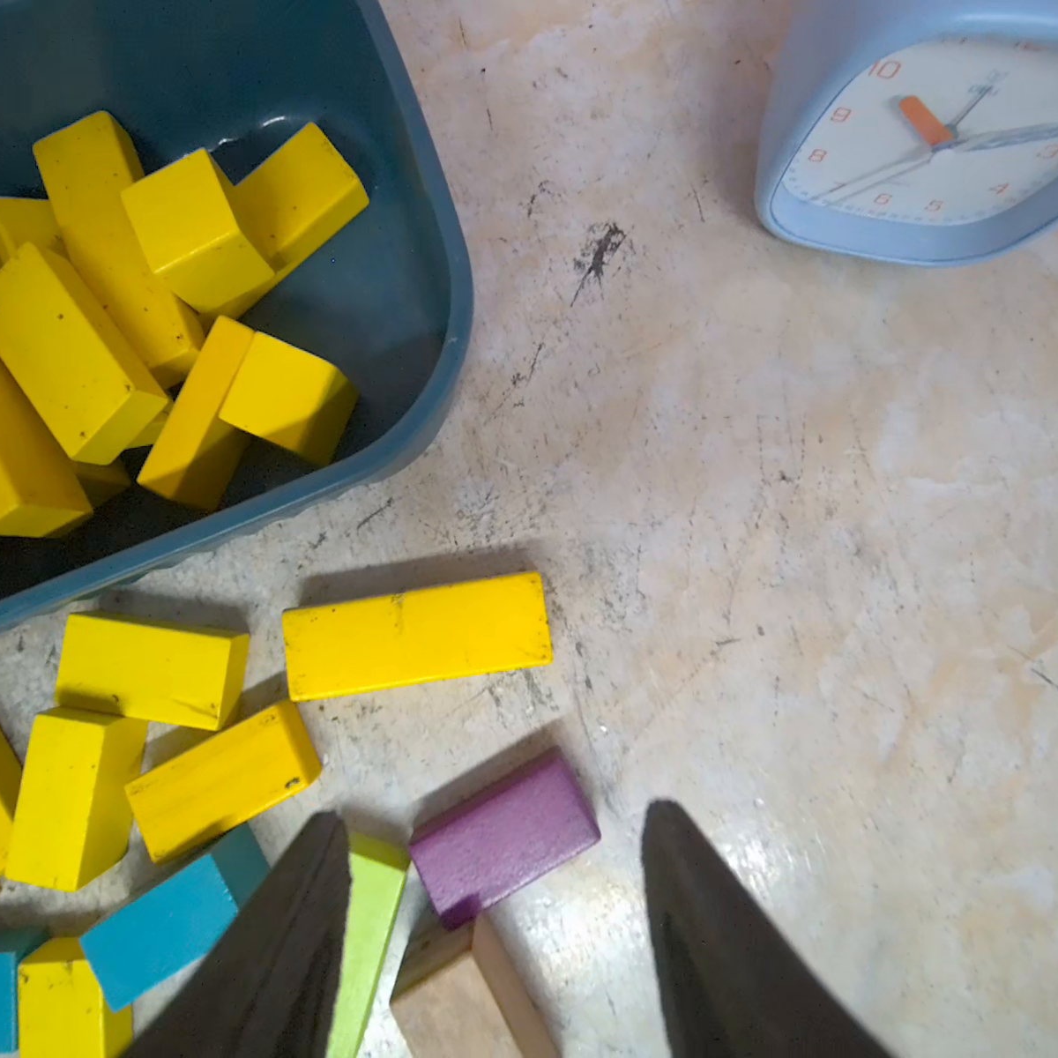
If something were placed exactly halfway between the purple block at (507, 852) and the pale blue clock, would it appear to the right of the purple block at (507, 852)?
=> yes
Suppose the purple block at (507, 852) and the pale blue clock trade spots. Would the purple block at (507, 852) then be the one farther right in the image?
=> yes
